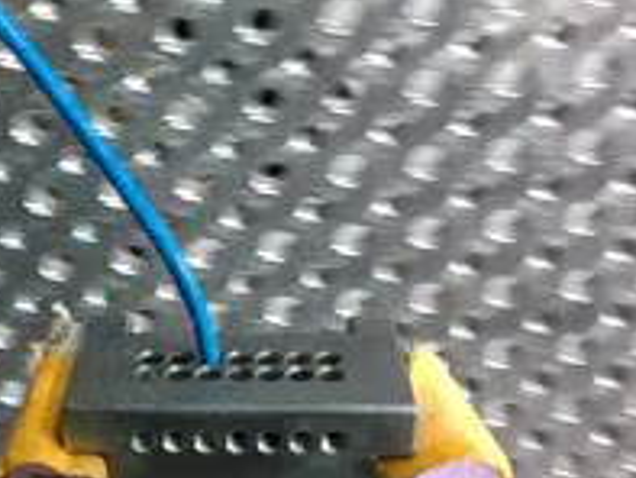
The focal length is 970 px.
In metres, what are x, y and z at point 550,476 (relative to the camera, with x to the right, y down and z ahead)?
(0.070, 0.072, 0.304)

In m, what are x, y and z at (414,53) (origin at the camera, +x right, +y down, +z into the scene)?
(0.024, -0.046, 0.243)

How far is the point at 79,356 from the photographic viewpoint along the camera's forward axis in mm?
120

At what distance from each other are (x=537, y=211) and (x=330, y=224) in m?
0.05

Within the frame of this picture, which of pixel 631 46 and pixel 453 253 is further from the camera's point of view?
pixel 453 253

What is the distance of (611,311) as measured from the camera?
280 mm

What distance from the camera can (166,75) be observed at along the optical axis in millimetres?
242

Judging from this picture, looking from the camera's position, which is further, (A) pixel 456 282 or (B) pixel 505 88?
(A) pixel 456 282

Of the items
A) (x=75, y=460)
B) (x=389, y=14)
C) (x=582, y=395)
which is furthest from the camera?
(x=582, y=395)

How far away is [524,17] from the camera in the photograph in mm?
242

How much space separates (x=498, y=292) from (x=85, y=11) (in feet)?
0.44

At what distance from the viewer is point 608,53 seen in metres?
0.25

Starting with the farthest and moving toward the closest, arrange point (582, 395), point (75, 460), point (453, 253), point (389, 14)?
point (582, 395), point (453, 253), point (389, 14), point (75, 460)

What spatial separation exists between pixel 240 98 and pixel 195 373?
5.48 inches

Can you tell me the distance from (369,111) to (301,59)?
0.072ft

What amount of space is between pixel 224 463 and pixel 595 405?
20.4cm

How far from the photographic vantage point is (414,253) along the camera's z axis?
0.27m

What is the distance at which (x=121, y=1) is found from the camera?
9.20 inches

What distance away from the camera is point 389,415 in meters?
0.11

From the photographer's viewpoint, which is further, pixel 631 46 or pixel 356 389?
pixel 631 46

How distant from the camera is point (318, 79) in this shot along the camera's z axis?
24.5 centimetres

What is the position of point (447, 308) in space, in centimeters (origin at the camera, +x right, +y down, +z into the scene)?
(3.6, 1.9, 27.6)
